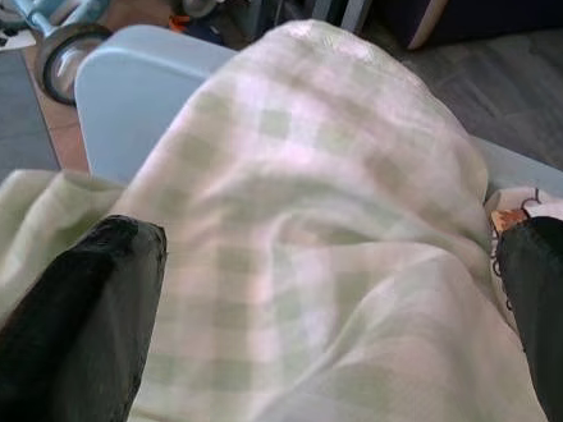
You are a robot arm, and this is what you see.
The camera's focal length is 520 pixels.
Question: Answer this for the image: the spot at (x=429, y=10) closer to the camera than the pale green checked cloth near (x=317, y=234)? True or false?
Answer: False

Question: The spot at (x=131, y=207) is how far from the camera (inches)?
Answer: Approx. 8.3 inches

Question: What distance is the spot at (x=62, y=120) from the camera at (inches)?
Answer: Approx. 40.9 inches

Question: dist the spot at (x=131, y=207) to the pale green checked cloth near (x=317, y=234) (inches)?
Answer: Approx. 3.0 inches

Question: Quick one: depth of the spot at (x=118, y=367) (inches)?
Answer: Approx. 3.2 inches

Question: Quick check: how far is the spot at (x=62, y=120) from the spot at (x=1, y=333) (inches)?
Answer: Approx. 42.3 inches

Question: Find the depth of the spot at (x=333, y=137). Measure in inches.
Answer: Approx. 9.0 inches

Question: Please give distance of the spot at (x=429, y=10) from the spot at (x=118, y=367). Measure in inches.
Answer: Approx. 52.6 inches

